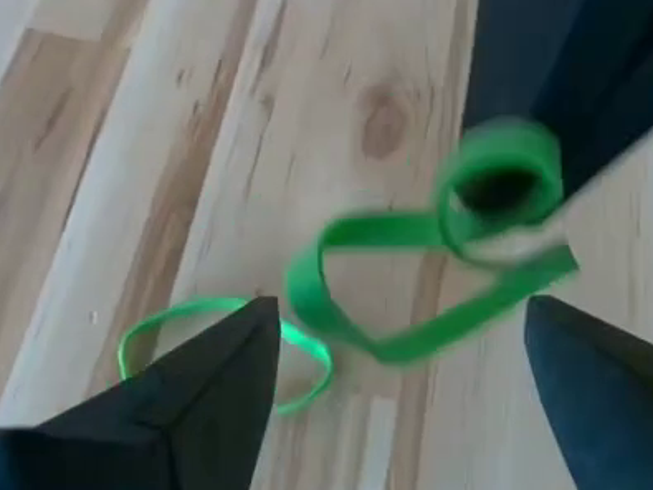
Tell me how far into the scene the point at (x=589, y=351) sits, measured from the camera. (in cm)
8.0 centimetres
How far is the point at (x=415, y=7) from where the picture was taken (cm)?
24.1 centimetres
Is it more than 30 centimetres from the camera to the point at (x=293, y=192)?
No
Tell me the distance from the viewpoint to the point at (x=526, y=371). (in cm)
19.8 centimetres
